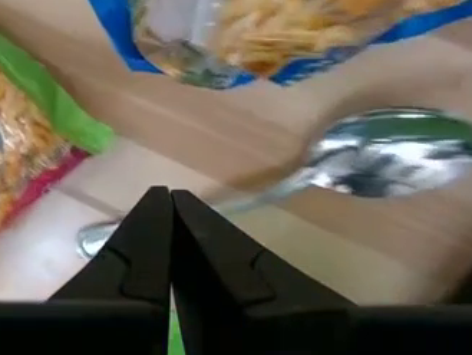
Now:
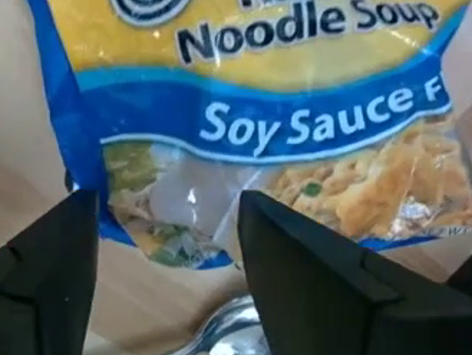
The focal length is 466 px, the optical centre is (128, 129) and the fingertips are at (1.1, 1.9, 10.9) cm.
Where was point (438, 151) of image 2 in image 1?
out of view
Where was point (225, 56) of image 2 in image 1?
out of view
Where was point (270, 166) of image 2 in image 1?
out of view
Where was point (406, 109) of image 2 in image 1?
out of view
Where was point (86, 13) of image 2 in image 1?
out of view
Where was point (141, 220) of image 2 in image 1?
[161, 49]
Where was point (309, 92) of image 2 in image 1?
out of view
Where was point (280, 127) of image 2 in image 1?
out of view
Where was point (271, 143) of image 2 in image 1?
out of view
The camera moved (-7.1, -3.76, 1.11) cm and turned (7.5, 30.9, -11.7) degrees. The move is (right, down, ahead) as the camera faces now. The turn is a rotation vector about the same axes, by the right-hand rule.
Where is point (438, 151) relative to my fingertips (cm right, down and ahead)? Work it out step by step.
In image 1: out of view, so can't triangulate
Depth ≈ 12.4 cm
Right of the camera = (x - centre x) * depth / focal length = (438 - 128) * 12.4 / 466 = 8.2 cm
Down from the camera = (y - centre y) * depth / focal length = (151 - 129) * 12.4 / 466 = 0.6 cm
From the fingertips = (right, down, depth) - fingertips = (8.2, 0.6, 12.4) - (1.1, 1.9, 10.9) = (7.1, -1.3, 1.5) cm
Between the fingers? no
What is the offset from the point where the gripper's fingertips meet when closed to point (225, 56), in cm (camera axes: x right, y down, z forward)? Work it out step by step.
In image 1: out of view, so can't triangulate
Depth ≈ 10.9 cm
Right of the camera = (x - centre x) * depth / focal length = (225 - 128) * 10.9 / 466 = 2.3 cm
Down from the camera = (y - centre y) * depth / focal length = (56 - 129) * 10.9 / 466 = -1.7 cm
From the fingertips = (right, down, depth) - fingertips = (2.3, -1.7, 10.9) - (1.1, 1.9, 10.9) = (1.2, -3.6, 0.0) cm
Between the fingers? no
